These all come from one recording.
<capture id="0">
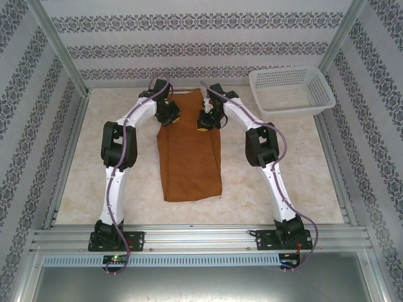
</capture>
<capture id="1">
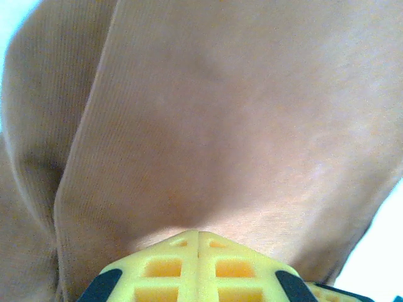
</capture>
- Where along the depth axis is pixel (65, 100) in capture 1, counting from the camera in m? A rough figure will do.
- Around 0.08 m.
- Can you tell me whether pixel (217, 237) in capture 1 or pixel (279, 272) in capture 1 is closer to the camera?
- It's pixel (279, 272) in capture 1.
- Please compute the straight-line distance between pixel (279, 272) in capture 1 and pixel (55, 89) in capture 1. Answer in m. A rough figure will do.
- 0.08 m or so.
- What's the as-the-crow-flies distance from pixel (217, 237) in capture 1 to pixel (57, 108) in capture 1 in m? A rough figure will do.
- I'd say 0.07 m.
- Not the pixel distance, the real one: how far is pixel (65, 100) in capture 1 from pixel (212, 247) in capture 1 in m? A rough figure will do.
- My estimate is 0.07 m.
